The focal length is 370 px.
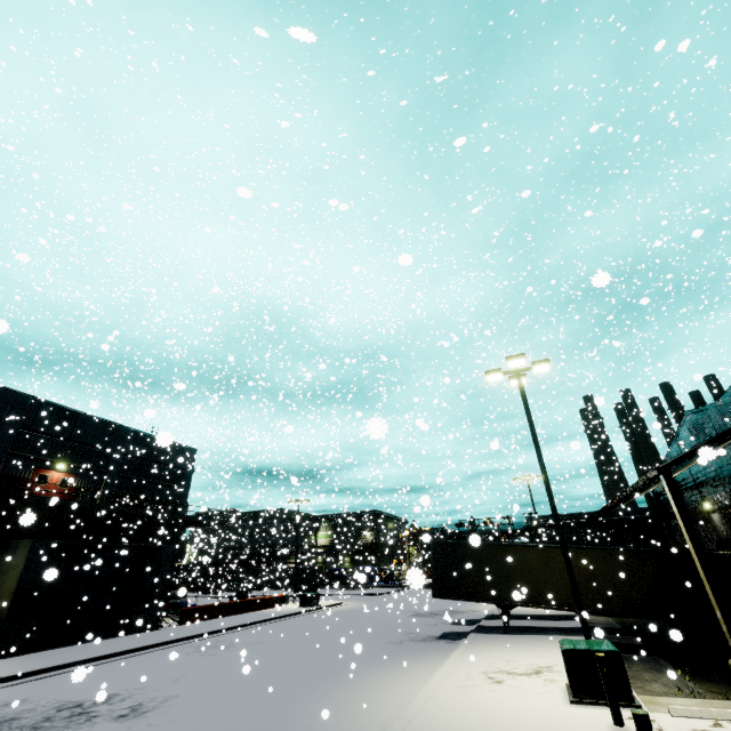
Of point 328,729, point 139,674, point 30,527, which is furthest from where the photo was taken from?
point 30,527

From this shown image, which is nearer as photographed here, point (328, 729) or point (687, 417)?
point (328, 729)

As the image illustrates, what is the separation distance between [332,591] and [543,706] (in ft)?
192

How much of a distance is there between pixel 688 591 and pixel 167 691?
2075cm

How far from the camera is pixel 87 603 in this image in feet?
67.8

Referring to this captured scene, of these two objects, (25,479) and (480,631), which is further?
(25,479)

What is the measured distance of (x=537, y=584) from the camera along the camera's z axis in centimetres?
1780

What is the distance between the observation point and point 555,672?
11.3 metres

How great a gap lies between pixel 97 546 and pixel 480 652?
21516 mm

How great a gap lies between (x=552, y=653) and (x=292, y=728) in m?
10.1

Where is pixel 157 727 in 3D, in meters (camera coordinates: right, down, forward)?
(-5.25, 9.11, 9.21)

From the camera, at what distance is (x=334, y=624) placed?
81.5 ft

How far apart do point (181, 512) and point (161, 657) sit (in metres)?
21.2

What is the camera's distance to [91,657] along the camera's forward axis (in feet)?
53.0

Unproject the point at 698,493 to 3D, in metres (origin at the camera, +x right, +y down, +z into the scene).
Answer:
(20.52, 7.92, 22.53)

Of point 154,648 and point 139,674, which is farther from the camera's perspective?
point 154,648

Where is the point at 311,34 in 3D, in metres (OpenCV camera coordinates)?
(-0.34, -2.10, 2.32)

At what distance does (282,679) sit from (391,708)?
509cm

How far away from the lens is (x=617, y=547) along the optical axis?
17.3 metres

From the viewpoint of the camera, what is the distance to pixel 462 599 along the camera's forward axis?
18.7 meters

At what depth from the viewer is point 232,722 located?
9.28m

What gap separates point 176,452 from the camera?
123 ft

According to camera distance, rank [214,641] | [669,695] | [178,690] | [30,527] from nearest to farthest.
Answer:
[669,695]
[178,690]
[214,641]
[30,527]
